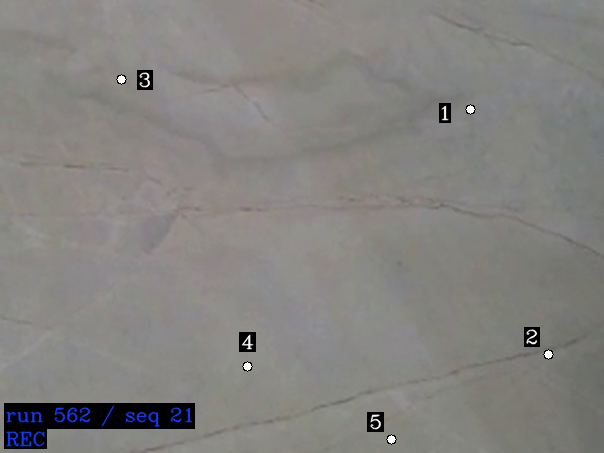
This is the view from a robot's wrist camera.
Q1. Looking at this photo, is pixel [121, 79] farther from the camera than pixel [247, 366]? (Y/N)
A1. Y.

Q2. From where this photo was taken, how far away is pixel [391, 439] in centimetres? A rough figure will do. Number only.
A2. 16

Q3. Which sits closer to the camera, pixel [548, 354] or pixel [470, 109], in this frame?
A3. pixel [548, 354]

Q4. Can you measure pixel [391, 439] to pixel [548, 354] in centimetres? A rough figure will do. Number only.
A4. 4

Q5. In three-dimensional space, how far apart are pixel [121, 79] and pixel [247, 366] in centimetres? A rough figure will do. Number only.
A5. 8

